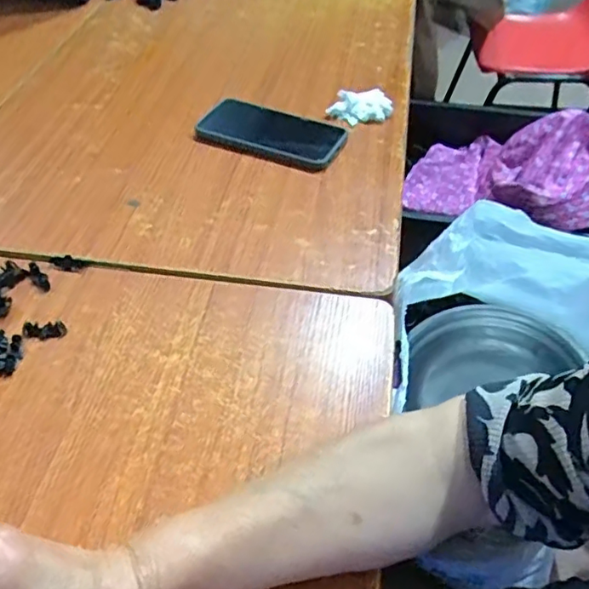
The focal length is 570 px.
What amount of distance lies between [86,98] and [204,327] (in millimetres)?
439

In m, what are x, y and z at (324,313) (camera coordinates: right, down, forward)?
(0.025, 0.016, 0.473)

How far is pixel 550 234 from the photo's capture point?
21.62 inches

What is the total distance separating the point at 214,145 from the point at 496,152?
821 mm

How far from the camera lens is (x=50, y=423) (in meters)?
0.411

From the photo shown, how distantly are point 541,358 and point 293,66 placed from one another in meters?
0.500

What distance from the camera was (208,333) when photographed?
464mm

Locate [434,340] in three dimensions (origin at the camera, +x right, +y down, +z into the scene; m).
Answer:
(0.162, 0.053, 0.660)

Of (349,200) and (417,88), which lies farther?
(417,88)

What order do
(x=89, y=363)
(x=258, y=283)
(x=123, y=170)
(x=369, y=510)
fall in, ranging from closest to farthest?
(x=369, y=510), (x=89, y=363), (x=258, y=283), (x=123, y=170)

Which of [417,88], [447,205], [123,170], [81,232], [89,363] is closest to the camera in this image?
[89,363]

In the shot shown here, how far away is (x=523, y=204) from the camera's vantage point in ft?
3.619

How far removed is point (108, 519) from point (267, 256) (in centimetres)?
25.1

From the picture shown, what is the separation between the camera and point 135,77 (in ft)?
2.572

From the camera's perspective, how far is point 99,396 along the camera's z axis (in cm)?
42.7

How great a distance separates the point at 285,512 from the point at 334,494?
0.098 feet

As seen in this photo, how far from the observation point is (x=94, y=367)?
0.445 meters

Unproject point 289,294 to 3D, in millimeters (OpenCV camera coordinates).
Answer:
(-4, 0, 489)

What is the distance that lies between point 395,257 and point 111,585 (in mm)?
346

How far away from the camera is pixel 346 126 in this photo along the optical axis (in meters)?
0.694

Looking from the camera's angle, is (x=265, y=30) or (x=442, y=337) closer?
(x=442, y=337)

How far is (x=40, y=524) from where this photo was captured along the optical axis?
1.195 ft

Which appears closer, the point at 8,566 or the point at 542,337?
the point at 8,566
